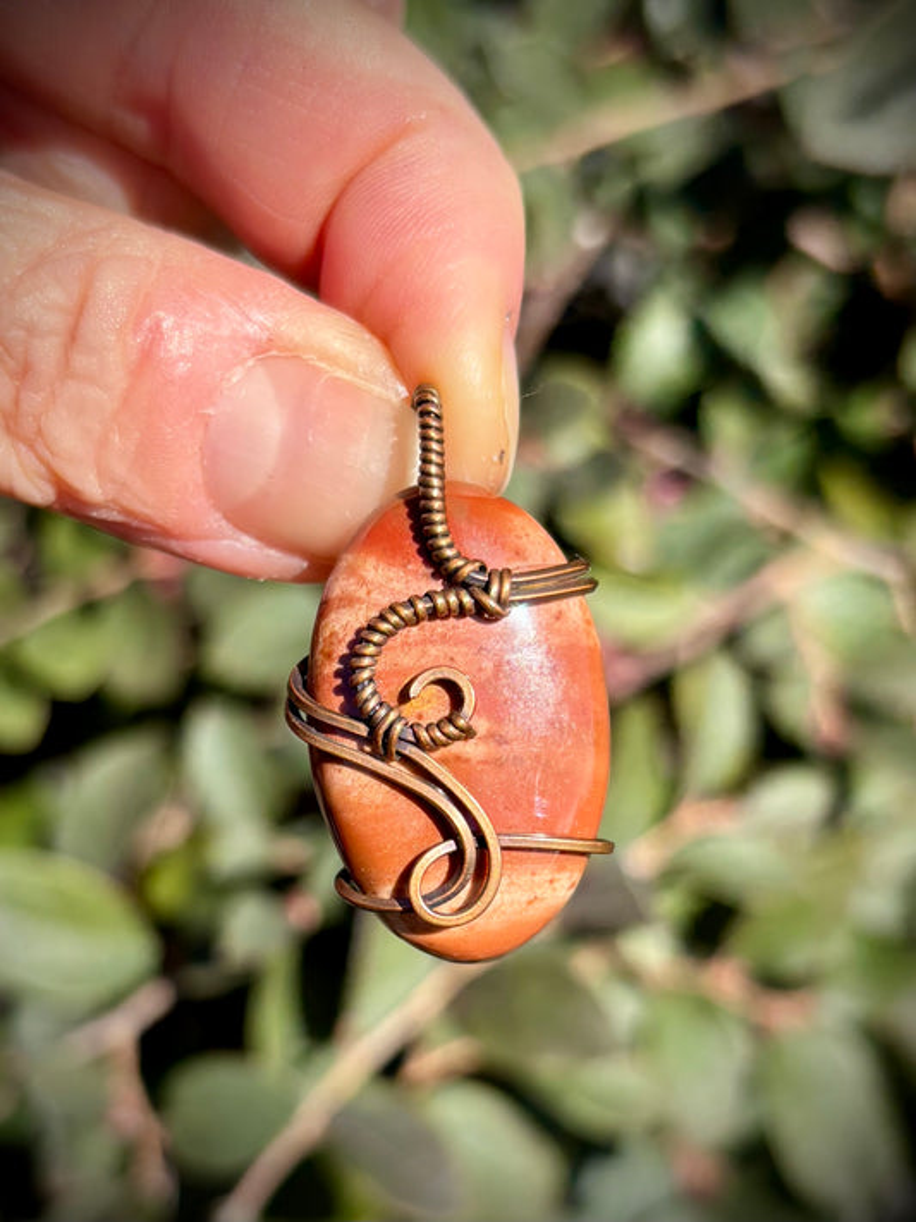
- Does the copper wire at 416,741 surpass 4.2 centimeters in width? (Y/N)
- N.
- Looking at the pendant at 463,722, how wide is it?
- 2.2 centimeters
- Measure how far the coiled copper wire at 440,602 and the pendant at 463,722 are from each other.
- roughly 0.8 centimeters
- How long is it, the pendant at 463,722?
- It's 4.0 centimeters long.
